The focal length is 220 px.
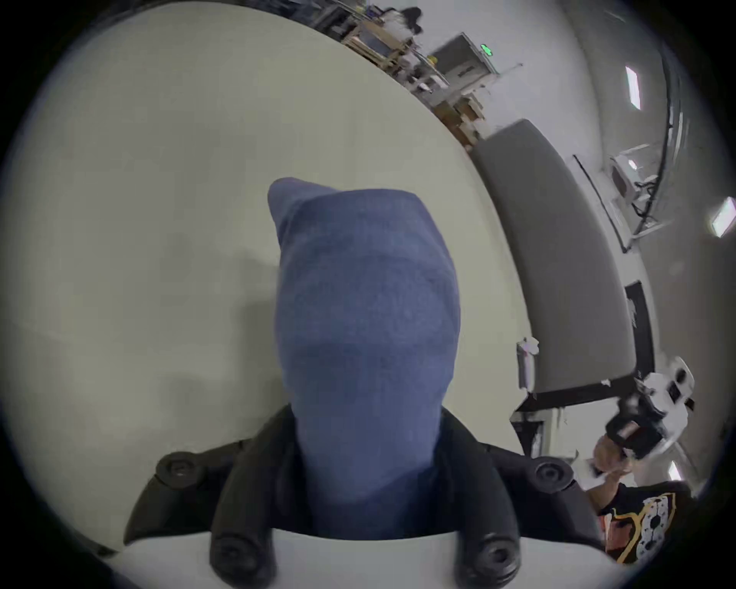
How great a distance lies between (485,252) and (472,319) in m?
0.299

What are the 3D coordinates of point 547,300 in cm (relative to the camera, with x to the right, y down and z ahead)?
(78.6, 2.1, 74.4)

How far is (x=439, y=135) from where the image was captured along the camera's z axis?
74.3 cm

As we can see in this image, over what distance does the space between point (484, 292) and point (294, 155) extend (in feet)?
1.523

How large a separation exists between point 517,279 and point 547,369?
0.427 metres

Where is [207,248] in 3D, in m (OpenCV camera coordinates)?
(-0.118, -0.034, 0.129)

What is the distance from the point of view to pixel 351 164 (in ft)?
0.865

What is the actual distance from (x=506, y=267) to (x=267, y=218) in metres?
0.836

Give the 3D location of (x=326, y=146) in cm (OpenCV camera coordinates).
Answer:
(-5.5, -19.6, 24.0)

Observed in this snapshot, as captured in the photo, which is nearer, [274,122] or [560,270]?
[274,122]

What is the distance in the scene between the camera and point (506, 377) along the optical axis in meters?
0.457

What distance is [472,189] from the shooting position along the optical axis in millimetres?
741

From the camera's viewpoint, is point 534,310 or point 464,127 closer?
point 534,310

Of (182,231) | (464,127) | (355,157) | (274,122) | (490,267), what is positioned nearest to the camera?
(182,231)

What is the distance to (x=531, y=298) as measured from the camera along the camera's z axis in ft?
2.642

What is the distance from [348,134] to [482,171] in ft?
3.805

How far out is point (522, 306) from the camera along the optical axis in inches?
30.39

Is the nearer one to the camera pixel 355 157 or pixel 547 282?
pixel 355 157

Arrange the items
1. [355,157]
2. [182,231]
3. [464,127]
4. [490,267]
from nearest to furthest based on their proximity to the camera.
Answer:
[182,231]
[355,157]
[490,267]
[464,127]

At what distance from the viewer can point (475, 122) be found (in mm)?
4348

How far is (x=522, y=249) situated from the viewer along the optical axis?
86.0cm

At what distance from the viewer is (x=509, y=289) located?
665 millimetres

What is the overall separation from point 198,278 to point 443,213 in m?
0.439
